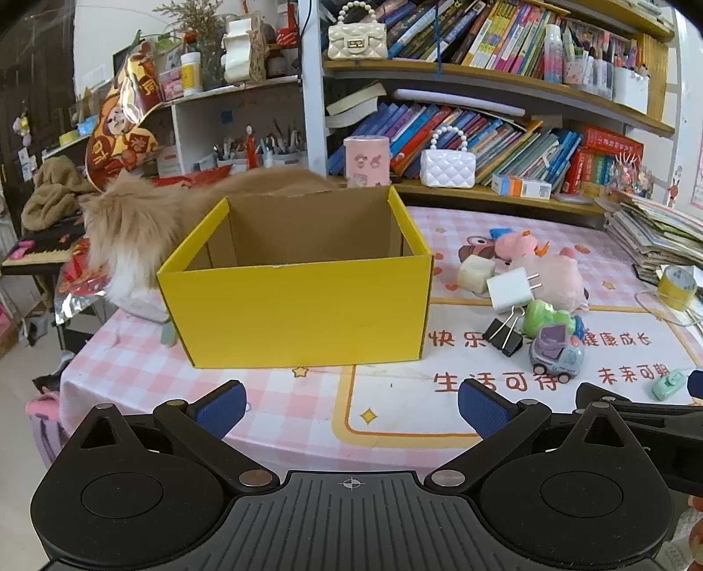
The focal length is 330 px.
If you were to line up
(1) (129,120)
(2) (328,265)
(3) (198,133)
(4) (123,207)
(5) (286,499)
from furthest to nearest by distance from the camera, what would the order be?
(3) (198,133) → (1) (129,120) → (4) (123,207) → (2) (328,265) → (5) (286,499)

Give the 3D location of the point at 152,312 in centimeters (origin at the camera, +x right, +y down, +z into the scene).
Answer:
(-27.0, 1.5, 38.2)

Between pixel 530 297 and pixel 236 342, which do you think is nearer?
pixel 236 342

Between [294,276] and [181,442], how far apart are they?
0.633 feet

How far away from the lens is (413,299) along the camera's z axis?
0.280 m

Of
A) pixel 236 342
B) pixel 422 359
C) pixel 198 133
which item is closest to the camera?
pixel 236 342

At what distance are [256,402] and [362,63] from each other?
25.56 inches

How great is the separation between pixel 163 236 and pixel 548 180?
84.0 cm

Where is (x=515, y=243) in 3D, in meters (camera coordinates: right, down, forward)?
(0.249, -0.090, 0.457)

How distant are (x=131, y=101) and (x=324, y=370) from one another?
883 mm

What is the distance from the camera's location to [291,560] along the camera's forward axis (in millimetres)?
39

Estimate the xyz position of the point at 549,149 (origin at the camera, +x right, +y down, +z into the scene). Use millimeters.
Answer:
(482, -376, 636)

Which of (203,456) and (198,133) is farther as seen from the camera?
(198,133)

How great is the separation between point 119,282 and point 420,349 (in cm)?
44.3

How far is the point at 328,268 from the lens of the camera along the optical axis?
0.253 m

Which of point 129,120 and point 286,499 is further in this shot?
point 129,120

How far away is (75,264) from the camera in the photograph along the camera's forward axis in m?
0.514

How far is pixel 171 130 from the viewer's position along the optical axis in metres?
0.743

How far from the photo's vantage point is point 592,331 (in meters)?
0.340

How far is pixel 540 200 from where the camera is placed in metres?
0.655

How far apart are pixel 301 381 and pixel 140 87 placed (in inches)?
35.29

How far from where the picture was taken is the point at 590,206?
0.654 meters

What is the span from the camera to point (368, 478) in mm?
60
